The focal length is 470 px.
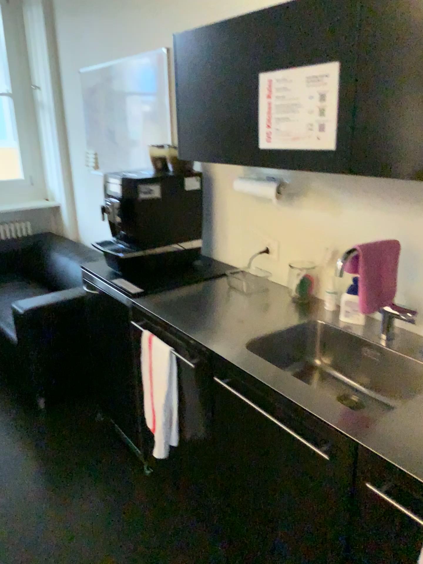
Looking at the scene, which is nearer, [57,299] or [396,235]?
[396,235]

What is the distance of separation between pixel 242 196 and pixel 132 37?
1321 mm

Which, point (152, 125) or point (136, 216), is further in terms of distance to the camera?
point (152, 125)

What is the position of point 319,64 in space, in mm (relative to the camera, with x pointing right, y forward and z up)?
(287, 1238, 559)

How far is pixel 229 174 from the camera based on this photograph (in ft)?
7.29

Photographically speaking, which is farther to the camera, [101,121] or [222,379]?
[101,121]

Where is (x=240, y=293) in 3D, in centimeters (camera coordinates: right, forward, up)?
(13, 202, -7)

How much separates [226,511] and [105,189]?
238cm

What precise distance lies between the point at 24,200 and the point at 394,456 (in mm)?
4094

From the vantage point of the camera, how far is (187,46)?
5.59 ft

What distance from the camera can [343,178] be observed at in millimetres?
1570

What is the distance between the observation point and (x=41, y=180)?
14.3 feet

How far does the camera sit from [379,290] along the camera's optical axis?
144cm

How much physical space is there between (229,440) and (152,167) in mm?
1454

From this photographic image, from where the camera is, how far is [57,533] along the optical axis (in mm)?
1910

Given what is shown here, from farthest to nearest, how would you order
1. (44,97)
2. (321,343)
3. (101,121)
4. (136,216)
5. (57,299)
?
(44,97)
(101,121)
(57,299)
(136,216)
(321,343)

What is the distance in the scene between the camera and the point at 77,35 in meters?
3.36

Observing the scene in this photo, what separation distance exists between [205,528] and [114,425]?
85 centimetres

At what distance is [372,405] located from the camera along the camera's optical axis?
1.51 m

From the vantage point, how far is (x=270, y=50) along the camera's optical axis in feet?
4.49

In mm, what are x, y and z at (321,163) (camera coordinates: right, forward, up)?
(306, 1290, 310)

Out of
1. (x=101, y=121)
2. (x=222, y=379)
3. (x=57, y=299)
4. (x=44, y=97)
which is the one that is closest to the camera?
(x=222, y=379)

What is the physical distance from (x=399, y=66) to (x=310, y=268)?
3.17 feet
